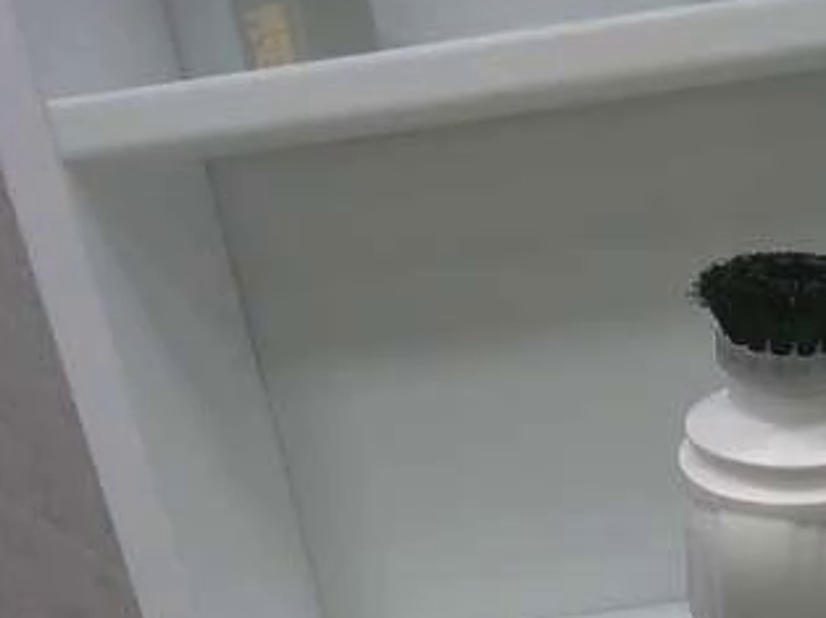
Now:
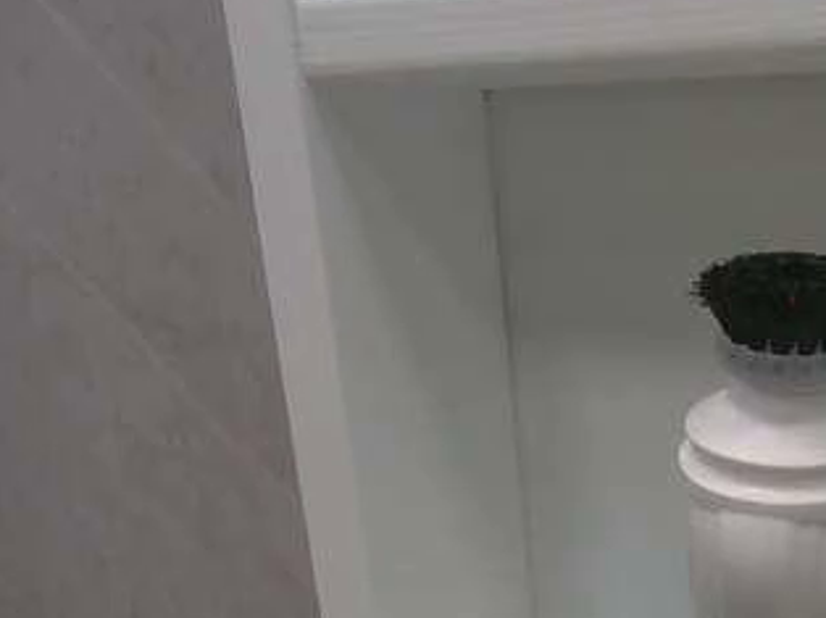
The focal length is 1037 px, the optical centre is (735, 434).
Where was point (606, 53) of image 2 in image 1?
[310, 121]
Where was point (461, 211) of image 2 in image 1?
[201, 262]
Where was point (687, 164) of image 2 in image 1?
[386, 204]
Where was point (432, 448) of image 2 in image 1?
[208, 453]
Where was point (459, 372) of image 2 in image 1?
[220, 391]
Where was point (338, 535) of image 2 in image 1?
[141, 525]
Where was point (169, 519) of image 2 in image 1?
out of view
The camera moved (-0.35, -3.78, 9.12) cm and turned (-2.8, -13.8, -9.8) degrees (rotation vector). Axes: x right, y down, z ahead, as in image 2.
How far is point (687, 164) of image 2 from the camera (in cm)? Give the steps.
Same point in image 1: (386, 204)
Lens distortion: small
Without the rotation = (386, 204) rotated by (2.8, 13.8, 9.8) degrees = (690, 128)
Shift in y = 128 − 164 = -36 px
Pixels from centre = 128 − 434 = -306 px
Depth = (focal length × move down − pixels from centre × move ahead) ÷ shift = (1037 × (-3.78) − (-306) × 9.12) ÷ (-36) = (-3919.86 − (-2790.72)) ÷ (-36) = -1129.14 ÷ (-36) = 31.4 cm
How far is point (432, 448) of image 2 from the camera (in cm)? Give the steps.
Same point in image 1: (208, 453)
Lens distortion: small
Without the rotation = (208, 453) rotated by (2.8, 13.8, 9.8) degrees = (499, 340)
Shift in y = 340 − 448 = -108 px
Pixels from centre = 340 − 434 = -94 px
Depth = (focal length × move down − pixels from centre × move ahead) ÷ shift = (1037 × (-3.78) − (-94) × 9.12) ÷ (-108) = (-3919.86 − (-857.28)) ÷ (-108) = -3062.58 ÷ (-108) = 28.4 cm
